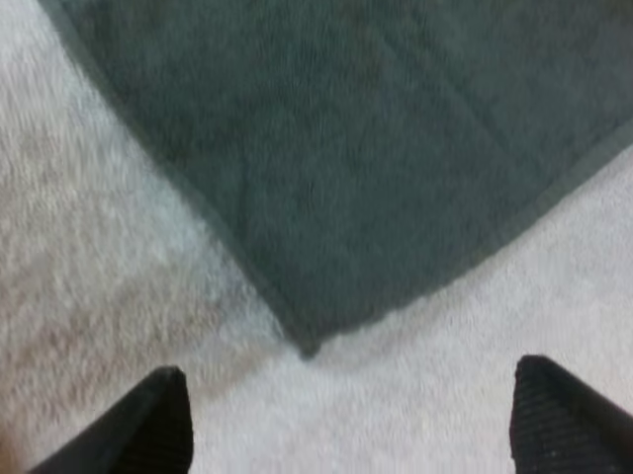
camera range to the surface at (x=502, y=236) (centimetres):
31.1
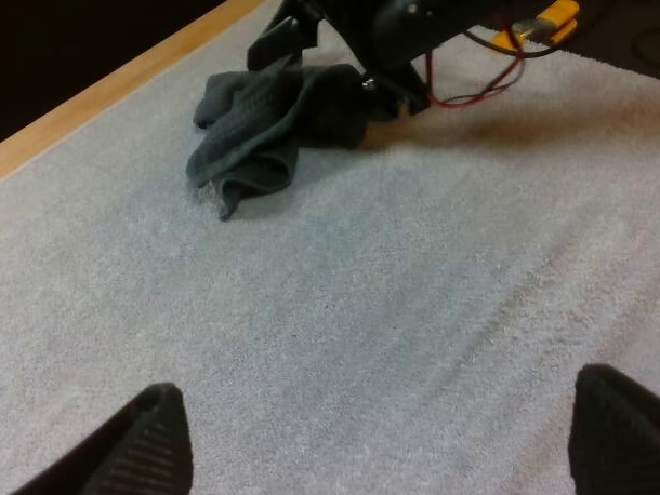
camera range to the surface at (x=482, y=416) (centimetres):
39.9
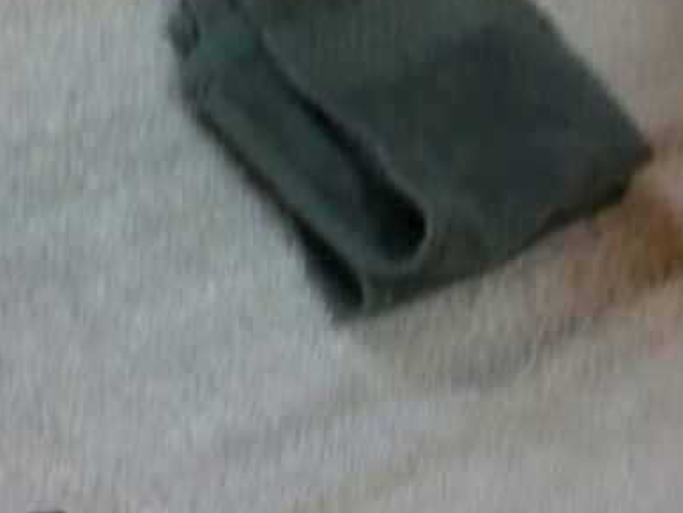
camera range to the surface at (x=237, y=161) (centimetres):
37.7
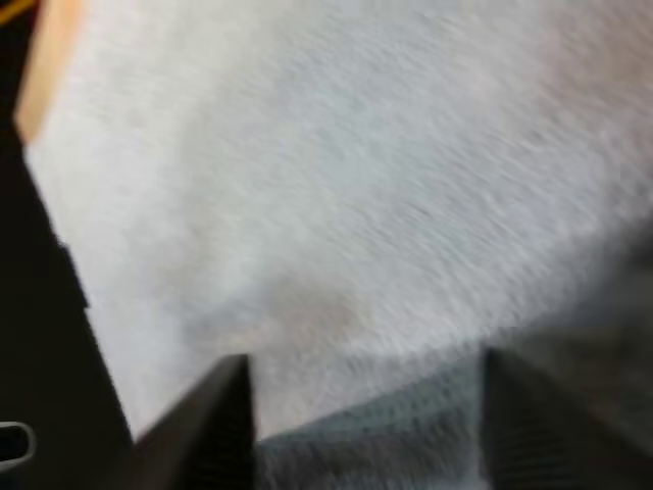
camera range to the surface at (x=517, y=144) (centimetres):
23.8
